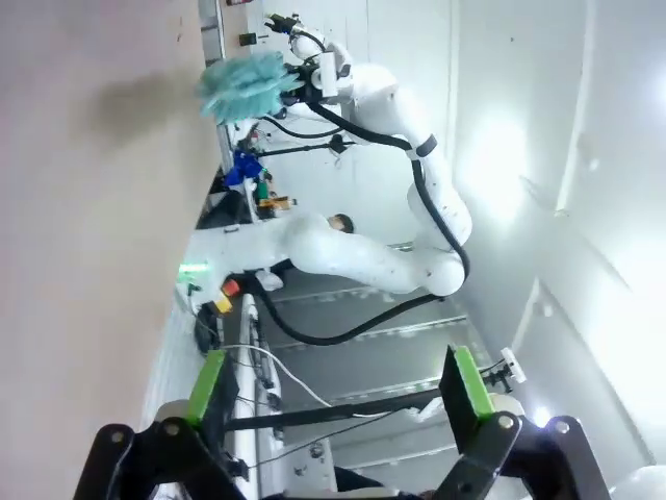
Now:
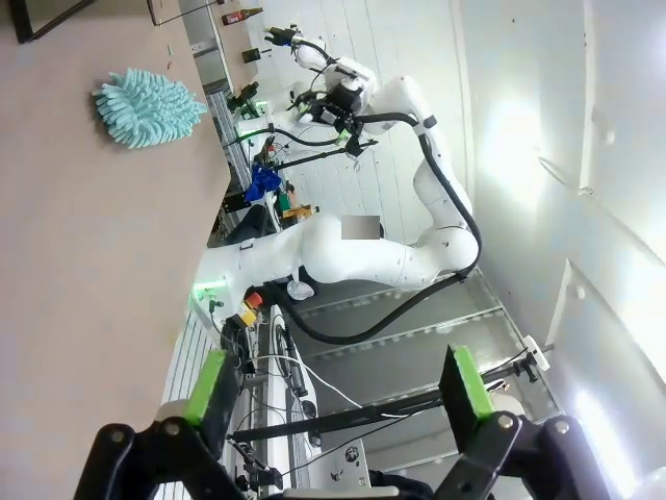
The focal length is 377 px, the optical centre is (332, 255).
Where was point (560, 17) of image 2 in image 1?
[560, 41]
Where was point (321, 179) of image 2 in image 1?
[299, 171]
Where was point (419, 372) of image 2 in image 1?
[382, 373]
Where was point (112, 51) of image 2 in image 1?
[130, 15]
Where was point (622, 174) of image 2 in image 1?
[602, 201]
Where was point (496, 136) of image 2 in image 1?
[479, 149]
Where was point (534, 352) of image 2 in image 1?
[511, 364]
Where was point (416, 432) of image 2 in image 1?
[372, 433]
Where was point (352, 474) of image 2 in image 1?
[316, 470]
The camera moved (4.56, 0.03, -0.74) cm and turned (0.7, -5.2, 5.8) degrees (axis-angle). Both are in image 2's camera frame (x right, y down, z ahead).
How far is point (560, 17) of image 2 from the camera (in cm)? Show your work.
Same point in image 1: (560, 41)
Lens distortion: too large to triangulate
Depth by eye ~ 180.4 cm
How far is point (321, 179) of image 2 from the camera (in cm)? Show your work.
Same point in image 1: (299, 171)
Lens distortion: small
With the camera's turn undone = (299, 171) rotated by (-0.7, 5.2, -5.8) degrees = (325, 178)
Disparity in x = 325 - 321 = 4 px, too small to triangulate
Depth by eye ~ 388.2 cm
